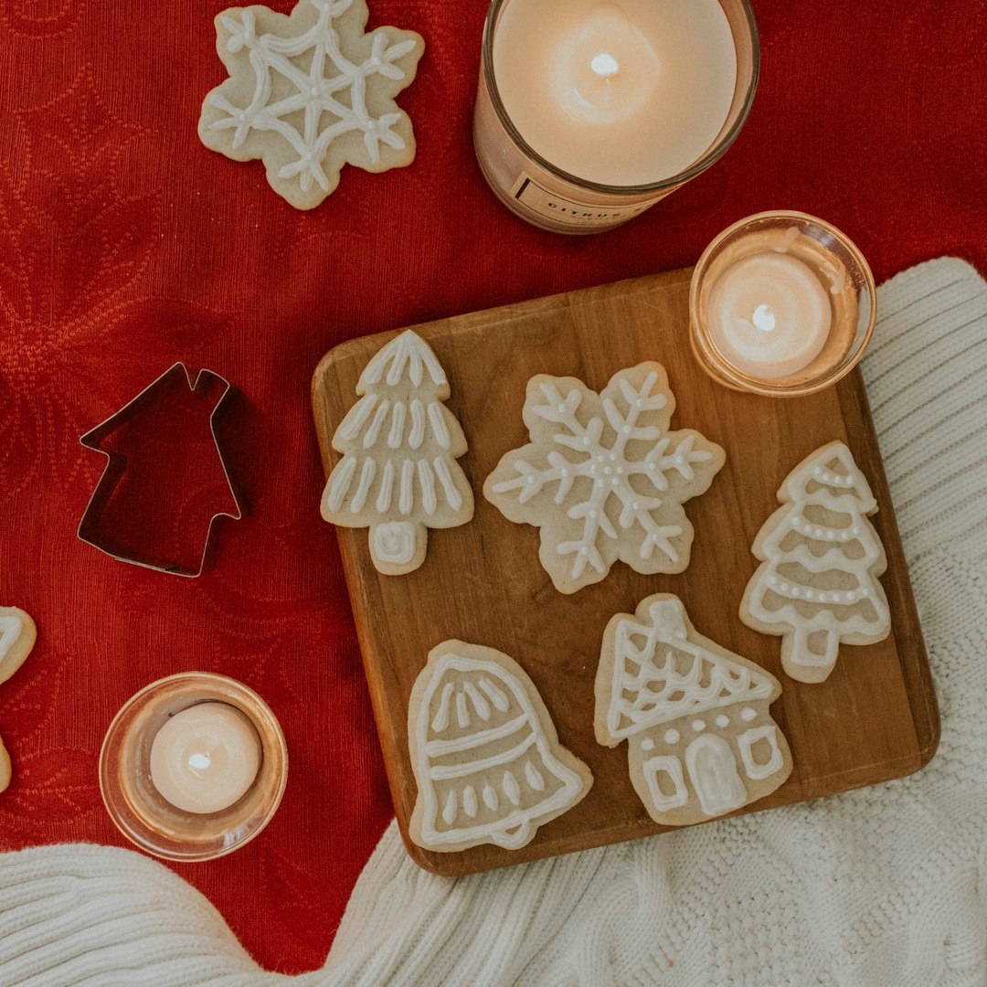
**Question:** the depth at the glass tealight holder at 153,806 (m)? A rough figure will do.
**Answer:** 0.46

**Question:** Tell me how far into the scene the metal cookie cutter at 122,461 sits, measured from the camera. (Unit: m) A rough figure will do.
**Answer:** 0.47

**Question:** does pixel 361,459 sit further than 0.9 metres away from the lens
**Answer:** no

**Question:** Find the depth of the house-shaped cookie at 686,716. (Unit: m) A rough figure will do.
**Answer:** 0.45

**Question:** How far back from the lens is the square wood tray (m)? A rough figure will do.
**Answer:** 0.45

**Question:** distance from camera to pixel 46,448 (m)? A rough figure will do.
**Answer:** 0.47

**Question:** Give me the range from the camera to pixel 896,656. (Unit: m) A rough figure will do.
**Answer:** 0.46

